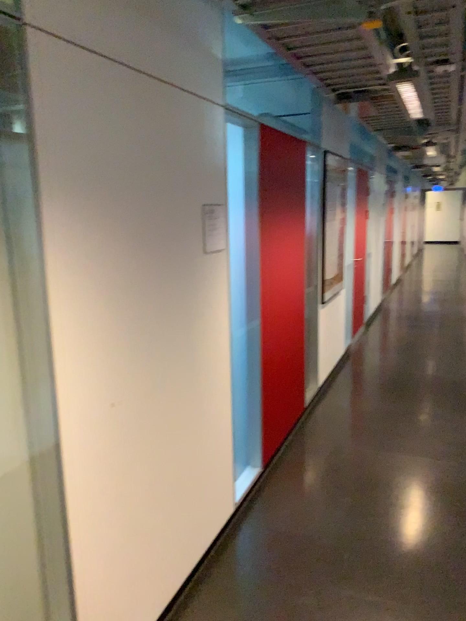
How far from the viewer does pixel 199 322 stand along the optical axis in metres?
2.26

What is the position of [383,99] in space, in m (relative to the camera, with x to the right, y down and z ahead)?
(0.92, -1.24, 3.12)

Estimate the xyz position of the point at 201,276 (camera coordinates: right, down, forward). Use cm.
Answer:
(-13, -12, 226)

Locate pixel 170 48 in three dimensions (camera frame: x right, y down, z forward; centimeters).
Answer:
(-23, -94, 190)

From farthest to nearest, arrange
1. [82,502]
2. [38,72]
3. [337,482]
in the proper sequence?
[337,482] → [82,502] → [38,72]

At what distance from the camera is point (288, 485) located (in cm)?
315

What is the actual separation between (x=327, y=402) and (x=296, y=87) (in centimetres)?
272

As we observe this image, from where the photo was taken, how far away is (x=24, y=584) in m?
1.51

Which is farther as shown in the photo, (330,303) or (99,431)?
(330,303)

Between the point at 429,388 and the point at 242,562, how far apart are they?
288 cm

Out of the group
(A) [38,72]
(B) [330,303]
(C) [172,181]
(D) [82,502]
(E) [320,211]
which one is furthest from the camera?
(B) [330,303]

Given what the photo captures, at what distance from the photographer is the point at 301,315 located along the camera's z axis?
3.80 metres

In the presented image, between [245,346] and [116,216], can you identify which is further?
[245,346]

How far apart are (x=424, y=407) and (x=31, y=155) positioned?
3.83m

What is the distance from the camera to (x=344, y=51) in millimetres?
2146

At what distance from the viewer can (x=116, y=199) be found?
1647mm

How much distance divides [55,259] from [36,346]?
0.25m

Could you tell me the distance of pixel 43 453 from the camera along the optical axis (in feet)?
5.00

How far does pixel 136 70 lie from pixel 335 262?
3.39m

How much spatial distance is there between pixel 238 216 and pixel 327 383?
2.70 metres

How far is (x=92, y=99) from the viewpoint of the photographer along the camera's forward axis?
1.50 m

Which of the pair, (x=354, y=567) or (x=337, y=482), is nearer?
(x=354, y=567)

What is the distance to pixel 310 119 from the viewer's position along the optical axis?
419 cm
